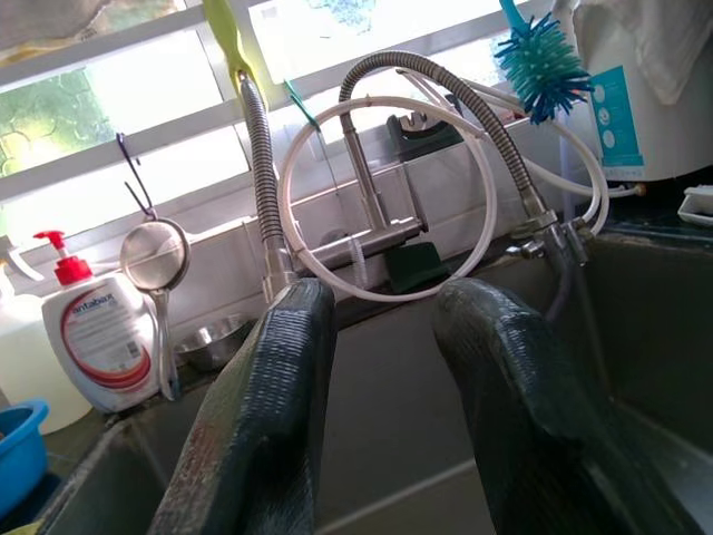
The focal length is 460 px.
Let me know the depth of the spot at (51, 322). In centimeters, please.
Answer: It's 42.6 cm away.
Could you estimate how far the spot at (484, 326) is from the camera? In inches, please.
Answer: That's 3.0 in.
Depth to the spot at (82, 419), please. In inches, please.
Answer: The depth is 18.0 in.
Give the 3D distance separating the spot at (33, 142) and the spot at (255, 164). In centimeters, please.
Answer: Around 40.6 cm, point to point.
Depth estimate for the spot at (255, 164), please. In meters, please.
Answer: It's 0.305 m away.
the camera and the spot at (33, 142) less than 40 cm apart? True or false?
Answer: False
